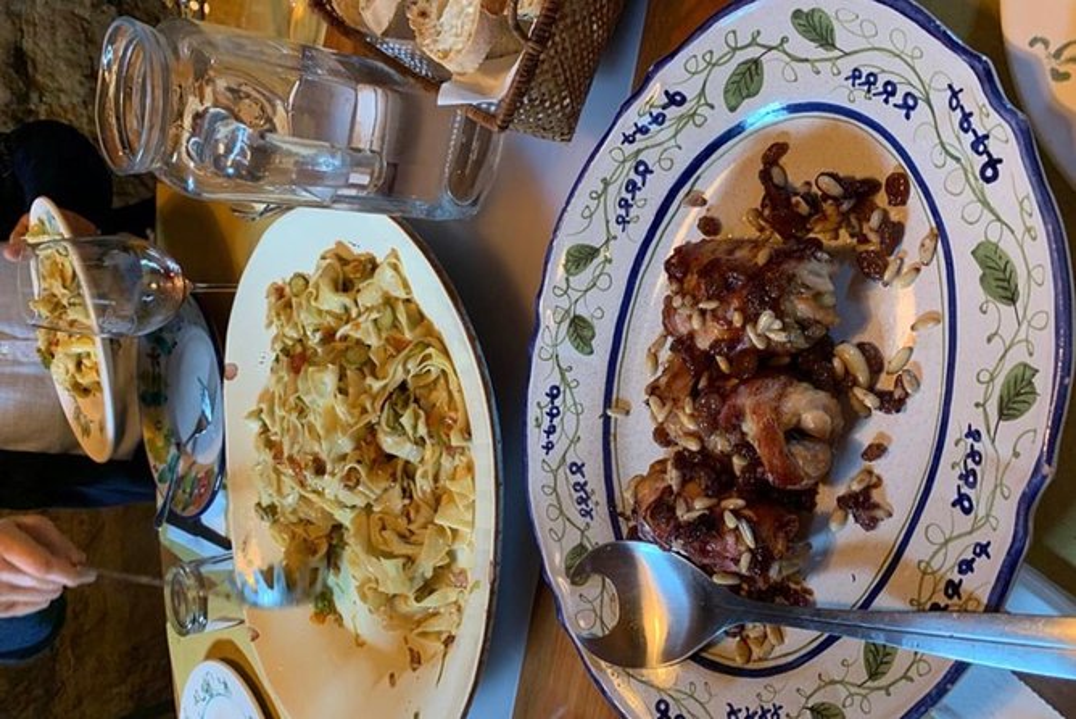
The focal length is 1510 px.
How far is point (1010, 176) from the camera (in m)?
0.715
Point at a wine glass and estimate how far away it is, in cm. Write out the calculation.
Pixel: (102, 286)
Endpoints: (18, 282), (231, 290)
Apparent size = sqrt((231 - 18)**2 + (290 - 282)**2) = 213 px
Real size ~ 17.0 cm
Distance = focal length * real size / apparent size = 1510 * 17.0 / 213 = 120.5 cm
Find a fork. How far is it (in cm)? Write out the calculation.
Pixel: (248, 584)
Endpoints: (86, 568), (324, 587)
Apparent size = sqrt((324 - 86)**2 + (587 - 568)**2) = 239 px
Real size ~ 17.0 cm
Distance = focal length * real size / apparent size = 1510 * 17.0 / 239 = 107.4 cm
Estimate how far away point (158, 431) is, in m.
1.282
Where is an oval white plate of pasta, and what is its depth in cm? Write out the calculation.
Pixel: (82, 361)
Endpoints: (41, 197), (108, 458)
Apparent size = sqrt((108 - 41)**2 + (458 - 197)**2) = 269 px
Real size ~ 22.2 cm
Distance = focal length * real size / apparent size = 1510 * 22.2 / 269 = 124.6 cm
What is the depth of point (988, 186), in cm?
72.6
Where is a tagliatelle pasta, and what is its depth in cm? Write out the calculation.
Pixel: (369, 445)
Endpoints: (324, 255), (417, 664)
Apparent size = sqrt((417 - 324)**2 + (664 - 255)**2) = 419 px
Real size ~ 27.8 cm
Distance = focal length * real size / apparent size = 1510 * 27.8 / 419 = 100.2 cm
